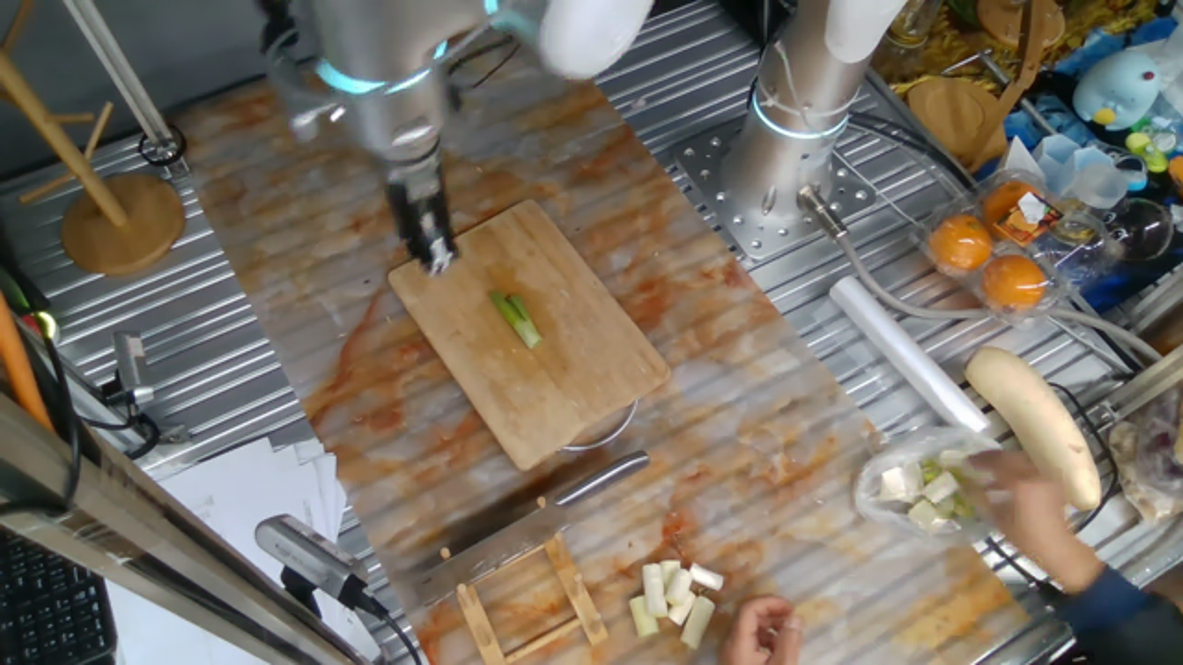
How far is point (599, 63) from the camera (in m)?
0.648
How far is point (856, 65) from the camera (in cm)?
98.6
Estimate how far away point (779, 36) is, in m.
1.013
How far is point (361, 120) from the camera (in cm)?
71.0
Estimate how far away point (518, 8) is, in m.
0.623
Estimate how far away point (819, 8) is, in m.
0.911
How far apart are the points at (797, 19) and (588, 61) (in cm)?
42.8
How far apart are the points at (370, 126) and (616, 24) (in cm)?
22.7
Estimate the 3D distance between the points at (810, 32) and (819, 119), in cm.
13.0
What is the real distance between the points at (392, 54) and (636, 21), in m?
0.186
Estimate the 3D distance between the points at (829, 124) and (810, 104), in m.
0.051
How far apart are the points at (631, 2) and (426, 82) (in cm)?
18.0
